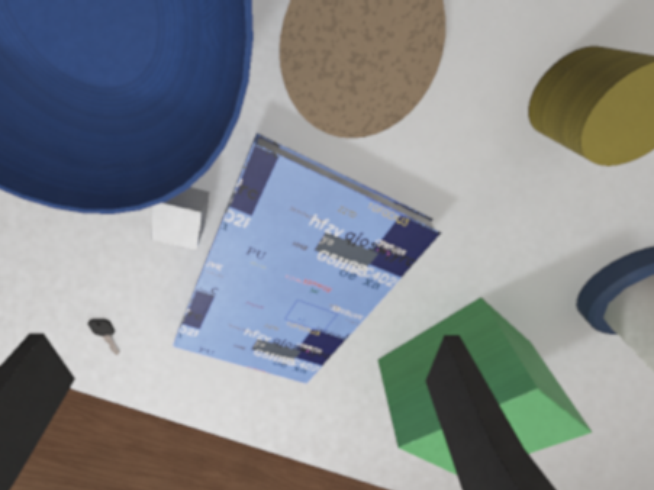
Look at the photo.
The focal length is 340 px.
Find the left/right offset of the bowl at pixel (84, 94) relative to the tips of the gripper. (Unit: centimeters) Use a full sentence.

Seen from the wrist camera, the bowl is offset from the fingertips by 11.0cm left.

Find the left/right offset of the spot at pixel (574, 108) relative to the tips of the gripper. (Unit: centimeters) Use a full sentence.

Seen from the wrist camera, the spot at pixel (574, 108) is offset from the fingertips by 15.4cm right.

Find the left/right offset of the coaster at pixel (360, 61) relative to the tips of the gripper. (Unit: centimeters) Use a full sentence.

Seen from the wrist camera, the coaster is offset from the fingertips by 4.9cm right.

